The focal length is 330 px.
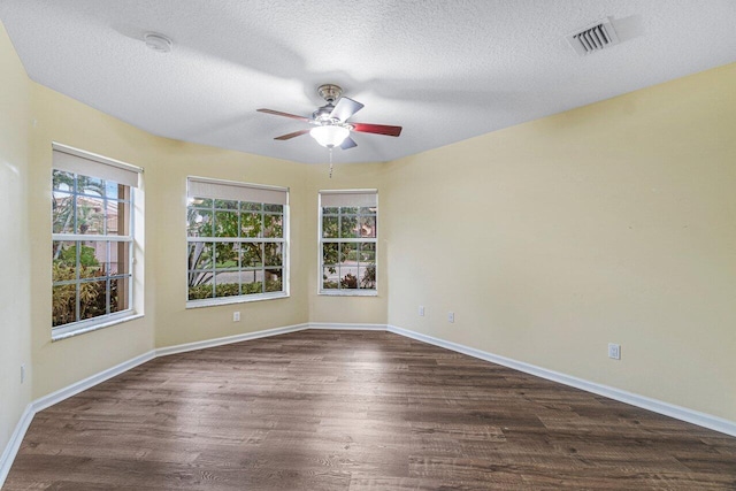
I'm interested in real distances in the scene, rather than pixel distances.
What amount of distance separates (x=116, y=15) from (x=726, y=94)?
149 inches

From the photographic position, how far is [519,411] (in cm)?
253

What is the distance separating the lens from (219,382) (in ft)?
10.0

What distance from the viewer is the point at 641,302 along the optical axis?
259 centimetres

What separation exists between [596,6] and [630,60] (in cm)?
73

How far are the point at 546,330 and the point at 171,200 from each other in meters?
4.24

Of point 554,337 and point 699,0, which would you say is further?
point 554,337

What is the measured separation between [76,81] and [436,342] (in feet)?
14.1

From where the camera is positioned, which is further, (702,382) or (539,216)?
(539,216)

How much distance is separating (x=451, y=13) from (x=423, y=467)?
8.21 ft

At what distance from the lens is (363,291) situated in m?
4.95

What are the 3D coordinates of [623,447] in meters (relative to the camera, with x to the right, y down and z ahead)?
(1.60, 1.27, 2.07)

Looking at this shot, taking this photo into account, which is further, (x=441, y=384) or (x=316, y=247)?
(x=316, y=247)

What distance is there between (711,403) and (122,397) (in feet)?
14.6

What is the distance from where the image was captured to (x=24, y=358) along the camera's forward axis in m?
2.32

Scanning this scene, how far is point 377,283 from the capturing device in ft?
16.0

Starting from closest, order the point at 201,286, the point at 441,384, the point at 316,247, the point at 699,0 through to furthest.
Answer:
the point at 699,0 < the point at 441,384 < the point at 201,286 < the point at 316,247

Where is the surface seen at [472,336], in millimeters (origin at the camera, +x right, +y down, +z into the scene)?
(1202, 1049, 3811)

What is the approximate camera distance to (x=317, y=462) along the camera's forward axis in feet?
6.34

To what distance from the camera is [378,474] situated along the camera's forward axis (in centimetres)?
184

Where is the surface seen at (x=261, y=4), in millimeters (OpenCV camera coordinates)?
(-537, -1220, 1666)

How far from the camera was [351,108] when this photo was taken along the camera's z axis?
232 centimetres

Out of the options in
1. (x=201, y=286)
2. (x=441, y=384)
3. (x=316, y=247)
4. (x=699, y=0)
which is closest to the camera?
(x=699, y=0)
